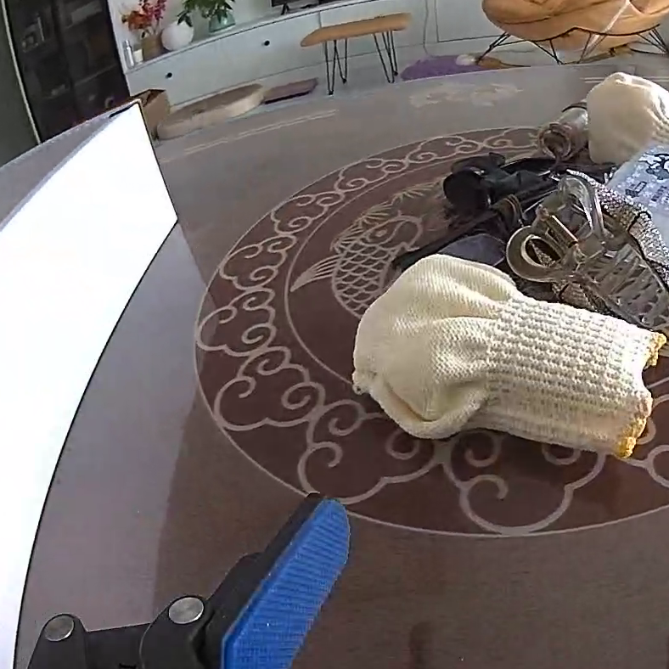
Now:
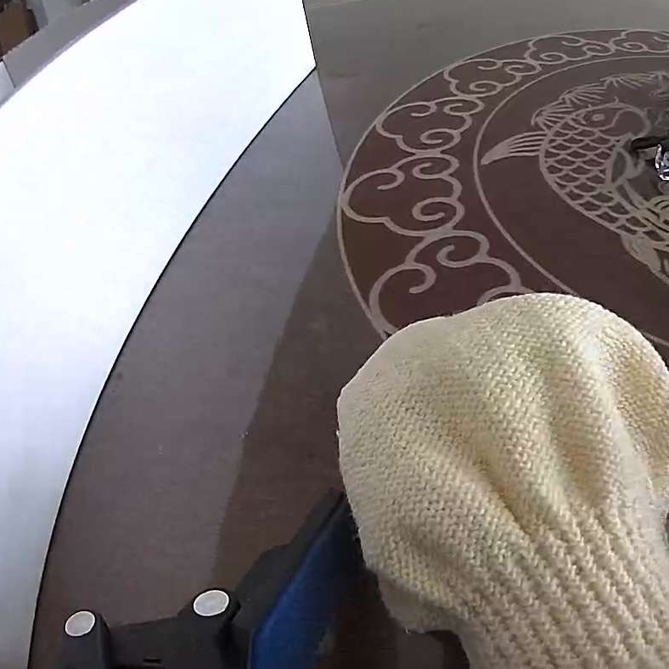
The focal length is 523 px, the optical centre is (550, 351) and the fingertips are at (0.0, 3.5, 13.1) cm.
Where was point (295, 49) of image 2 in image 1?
[153, 211]
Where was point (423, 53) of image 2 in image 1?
[257, 196]
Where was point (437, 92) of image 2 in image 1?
[264, 234]
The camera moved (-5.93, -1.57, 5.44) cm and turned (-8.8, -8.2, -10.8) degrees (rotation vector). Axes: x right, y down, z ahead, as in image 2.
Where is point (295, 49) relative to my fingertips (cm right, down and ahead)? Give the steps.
In image 1: (153, 211)
Lens distortion: too large to triangulate
Depth ≈ 23.3 cm
Right of the camera ≈ -14.4 cm
Down from the camera ≈ -17.0 cm
From the fingertips = (right, down, depth) − fingertips = (-14.4, -17.0, 23.3) − (0.0, 3.5, 13.1) = (-14.4, -20.5, 10.2) cm
Would the fingertips close on that exact spot? no
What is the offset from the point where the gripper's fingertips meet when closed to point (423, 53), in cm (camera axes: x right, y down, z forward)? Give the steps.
In image 1: (257, 196)
Lens distortion: too large to triangulate
Depth ≈ 27.0 cm
Right of the camera ≈ -7.6 cm
Down from the camera ≈ -17.9 cm
From the fingertips = (right, down, depth) − fingertips = (-7.6, -17.9, 27.0) − (0.0, 3.5, 13.1) = (-7.6, -21.4, 13.9) cm
Would the fingertips close on that exact spot? no
